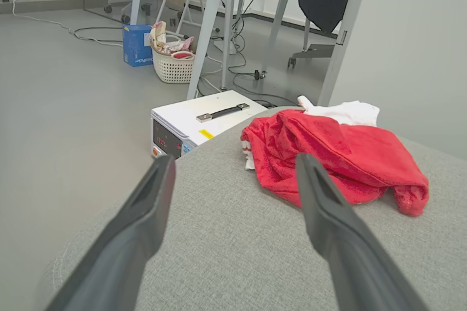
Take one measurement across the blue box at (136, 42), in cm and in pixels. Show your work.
Real size ≈ 20.5 cm
Endpoints: (136, 25), (138, 65)
Apparent size = sqrt((138 - 136)^2 + (65 - 25)^2) = 40 px
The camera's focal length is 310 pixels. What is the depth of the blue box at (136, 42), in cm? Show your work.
Depth = focal length * real size / apparent size = 310 * 20.5 / 40 = 158.9 cm
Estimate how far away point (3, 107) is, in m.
1.18
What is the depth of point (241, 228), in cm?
29.3
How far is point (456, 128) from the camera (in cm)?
64.1
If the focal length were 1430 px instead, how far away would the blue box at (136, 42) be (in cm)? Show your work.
Depth = focal length * real size / apparent size = 1430 * 20.5 / 40 = 732.9 cm
